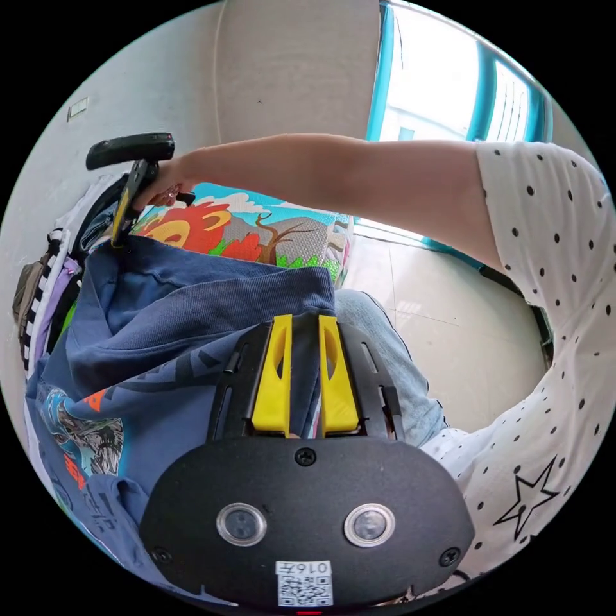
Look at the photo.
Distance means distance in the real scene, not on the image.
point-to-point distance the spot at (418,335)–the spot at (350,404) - 1209 mm
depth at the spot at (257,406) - 66 mm
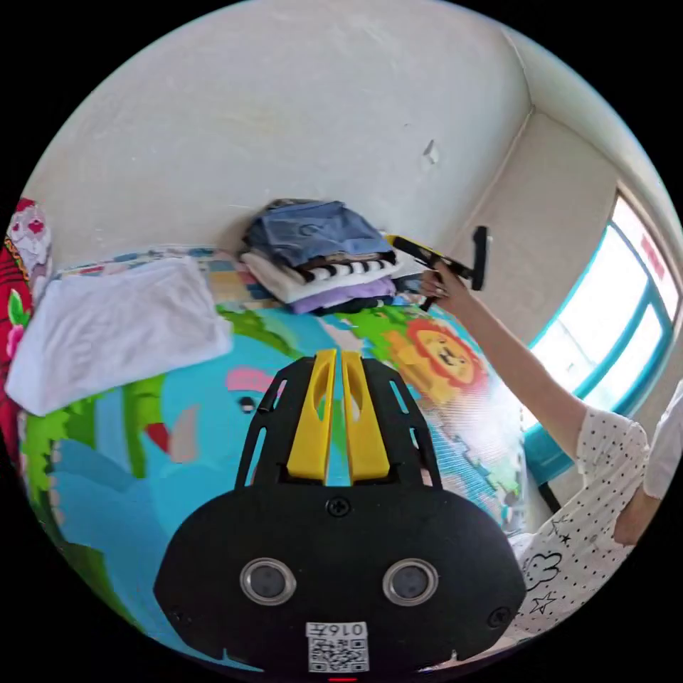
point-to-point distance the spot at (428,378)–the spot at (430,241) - 1151 mm
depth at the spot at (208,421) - 200 mm
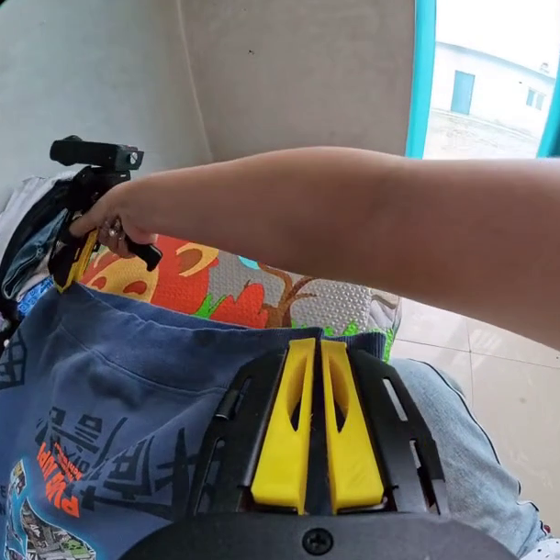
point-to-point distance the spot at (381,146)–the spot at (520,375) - 1248 mm
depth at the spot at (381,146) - 1102 mm
